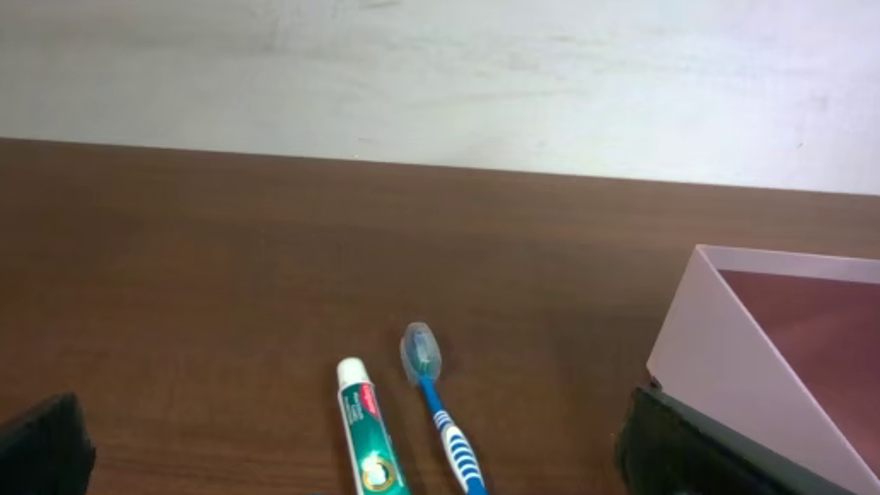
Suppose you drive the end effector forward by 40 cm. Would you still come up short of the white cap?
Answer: no
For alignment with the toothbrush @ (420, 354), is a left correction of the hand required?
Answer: no
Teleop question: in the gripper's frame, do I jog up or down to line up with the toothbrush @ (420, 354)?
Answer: It's down.
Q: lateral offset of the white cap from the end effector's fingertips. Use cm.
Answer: That's 0.4 cm left.
